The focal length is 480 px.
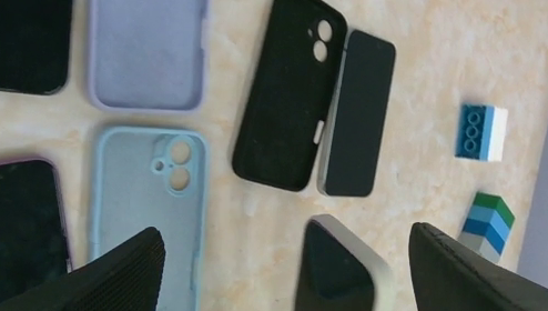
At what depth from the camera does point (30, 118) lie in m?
0.265

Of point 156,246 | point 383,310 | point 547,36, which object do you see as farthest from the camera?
point 547,36

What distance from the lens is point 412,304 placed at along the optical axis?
54.4 cm

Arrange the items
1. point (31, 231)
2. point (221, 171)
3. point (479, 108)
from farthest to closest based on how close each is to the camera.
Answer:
point (479, 108) > point (221, 171) > point (31, 231)

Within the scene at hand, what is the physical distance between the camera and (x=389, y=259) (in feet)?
1.650

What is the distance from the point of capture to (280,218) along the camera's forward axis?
1.293 feet

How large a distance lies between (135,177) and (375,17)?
267 millimetres

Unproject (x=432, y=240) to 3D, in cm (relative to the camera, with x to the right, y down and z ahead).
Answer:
(4.2, 2.3, 12.6)

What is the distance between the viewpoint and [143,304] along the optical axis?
12.4 centimetres

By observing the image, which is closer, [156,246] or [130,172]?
[156,246]

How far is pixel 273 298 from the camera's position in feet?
1.312

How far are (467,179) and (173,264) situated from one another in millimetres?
410

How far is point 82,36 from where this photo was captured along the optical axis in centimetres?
27.7

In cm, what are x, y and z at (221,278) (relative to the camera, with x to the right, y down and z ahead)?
(-4.0, 9.3, 36.2)

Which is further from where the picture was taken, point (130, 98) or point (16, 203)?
point (130, 98)

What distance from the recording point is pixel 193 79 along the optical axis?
1.061ft

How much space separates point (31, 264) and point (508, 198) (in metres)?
0.633

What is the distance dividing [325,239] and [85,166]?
0.485ft

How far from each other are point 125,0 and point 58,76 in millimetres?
61

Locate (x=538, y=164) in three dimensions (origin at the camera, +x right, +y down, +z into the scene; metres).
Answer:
(0.419, 0.015, 0.741)

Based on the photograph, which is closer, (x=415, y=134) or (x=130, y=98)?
(x=130, y=98)

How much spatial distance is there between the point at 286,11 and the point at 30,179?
0.215 m

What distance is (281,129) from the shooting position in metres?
0.377
